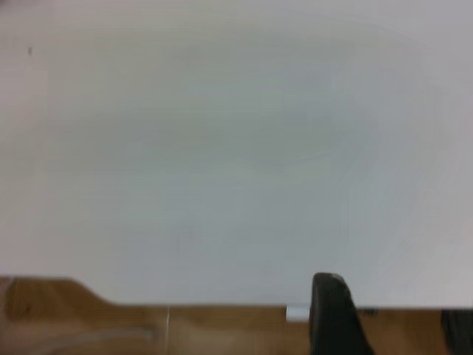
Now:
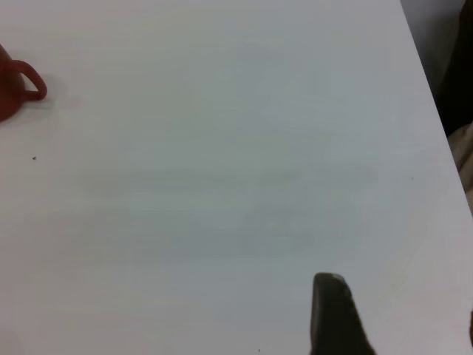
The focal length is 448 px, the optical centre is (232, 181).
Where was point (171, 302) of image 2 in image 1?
[177, 223]
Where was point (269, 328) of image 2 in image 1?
[276, 252]
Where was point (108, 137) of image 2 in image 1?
[104, 37]
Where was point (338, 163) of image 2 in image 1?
[360, 77]
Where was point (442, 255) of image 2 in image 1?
[463, 183]
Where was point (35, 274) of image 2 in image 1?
[34, 189]
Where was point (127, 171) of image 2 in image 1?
[127, 80]
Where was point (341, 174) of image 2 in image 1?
[363, 90]
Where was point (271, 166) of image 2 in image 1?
[286, 78]
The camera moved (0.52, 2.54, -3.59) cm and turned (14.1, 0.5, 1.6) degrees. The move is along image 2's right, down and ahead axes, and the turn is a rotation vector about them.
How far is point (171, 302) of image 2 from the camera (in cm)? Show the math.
Same point in image 1: (177, 223)
Lens distortion: small
With the camera's turn undone = (177, 223) rotated by (-14.1, -0.5, -1.6) degrees = (173, 341)
Disparity in y = 341 - 302 = 39 px
Pixels from centre = 341 - 181 = 160 px
Depth = (focal length × move down - pixels from centre × move ahead) / disparity = (448 × 2.54 - 160 × (-3.59)) / 39 = (1137.92 - (-574.4)) / 39 = 1712.32 / 39 = 43.9 cm
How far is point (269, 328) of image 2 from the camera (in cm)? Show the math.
Same point in image 1: (276, 252)
Lens distortion: small
With the camera's turn undone = (276, 252) rotated by (-14.1, -0.5, -1.6) degrees = (279, 371)
Disparity in y = 371 - 328 = 43 px
Pixels from centre = 371 - 181 = 190 px
Depth = (focal length × move down - pixels from centre × move ahead) / disparity = (448 × 2.54 - 190 × (-3.59)) / 43 = (1137.92 - (-682.1)) / 43 = 1820.02 / 43 = 42.3 cm
